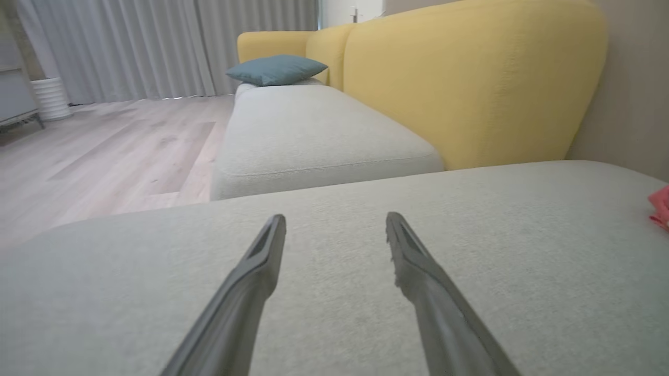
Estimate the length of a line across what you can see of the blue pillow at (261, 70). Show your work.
True size ≈ 65.3 cm
Edge pixels: (226, 73), (327, 67)
Size in the image = sqrt((327 - 226)^2 + (73 - 67)^2) = 101 px
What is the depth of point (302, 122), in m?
0.711
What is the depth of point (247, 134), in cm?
66.3
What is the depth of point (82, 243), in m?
0.287
